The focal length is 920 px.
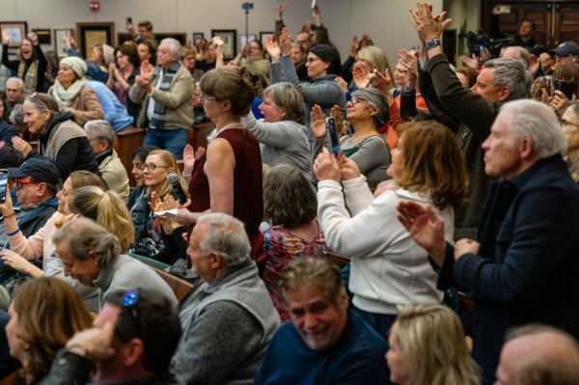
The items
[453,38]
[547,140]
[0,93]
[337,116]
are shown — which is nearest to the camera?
[547,140]

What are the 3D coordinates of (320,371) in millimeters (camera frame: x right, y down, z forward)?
(94, 540, 2771)

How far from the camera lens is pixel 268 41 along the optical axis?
21.3 ft

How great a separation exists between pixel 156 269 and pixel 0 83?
7847mm

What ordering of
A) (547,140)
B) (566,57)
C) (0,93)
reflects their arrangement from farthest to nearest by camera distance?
(0,93)
(566,57)
(547,140)

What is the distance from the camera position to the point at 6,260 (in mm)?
4328

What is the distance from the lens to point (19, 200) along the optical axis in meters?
5.57

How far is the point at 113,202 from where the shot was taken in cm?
441

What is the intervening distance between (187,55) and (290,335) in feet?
29.8

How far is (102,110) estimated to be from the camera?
8.43m

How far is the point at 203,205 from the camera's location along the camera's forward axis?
3.78m

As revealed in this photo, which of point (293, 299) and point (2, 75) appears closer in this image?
point (293, 299)

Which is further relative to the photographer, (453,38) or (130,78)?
(453,38)

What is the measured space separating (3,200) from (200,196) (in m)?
1.58

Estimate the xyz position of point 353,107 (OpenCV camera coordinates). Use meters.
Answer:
(0.34, -0.45, 4.90)

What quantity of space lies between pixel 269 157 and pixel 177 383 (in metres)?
3.01

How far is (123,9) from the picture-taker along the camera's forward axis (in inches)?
570

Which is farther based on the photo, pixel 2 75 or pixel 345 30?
pixel 345 30

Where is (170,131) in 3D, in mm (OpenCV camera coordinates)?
(-1095, -558, 8469)

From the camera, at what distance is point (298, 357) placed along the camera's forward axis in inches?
112

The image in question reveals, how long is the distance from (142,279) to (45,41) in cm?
1121

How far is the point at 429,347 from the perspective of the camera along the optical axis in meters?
2.46

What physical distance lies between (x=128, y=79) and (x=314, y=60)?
169 inches
